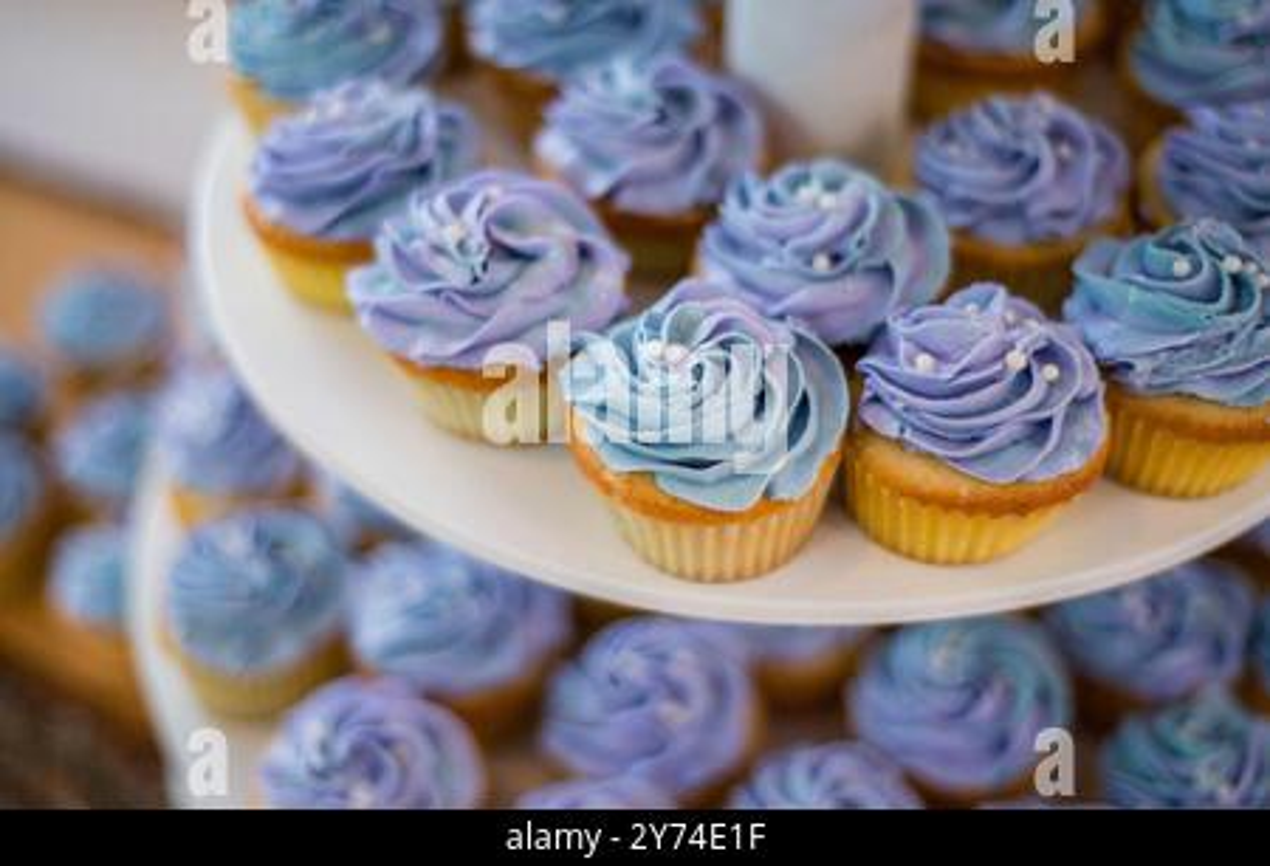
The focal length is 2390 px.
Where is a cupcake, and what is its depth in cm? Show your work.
Position in the image: (709, 433)
Opposite edges: (650, 311), (774, 568)
Span in the image = √((774 - 650)² + (568 - 311)²) = 285 px
Real span ≈ 6.7 cm
Depth = focal length × real span / span in the image = 2390 × 6.7 / 285 = 56.2 cm
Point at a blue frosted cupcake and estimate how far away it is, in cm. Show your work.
Position in the image: (963, 703)
Opposite edges: (850, 712), (1071, 698)
Span in the image = √((1071 - 850)² + (712 - 698)²) = 221 px
Real span ≈ 6.6 cm
Depth = focal length × real span / span in the image = 2390 × 6.6 / 221 = 71.4 cm
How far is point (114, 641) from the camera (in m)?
0.94
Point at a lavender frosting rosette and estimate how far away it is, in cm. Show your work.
Position in the image: (486, 272)
Opposite edges: (351, 300), (619, 249)
Span in the image = √((619 - 351)² + (300 - 249)²) = 273 px
Real span ≈ 6.8 cm
Depth = focal length × real span / span in the image = 2390 × 6.8 / 273 = 59.5 cm
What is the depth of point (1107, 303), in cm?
58.6
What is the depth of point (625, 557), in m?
0.58
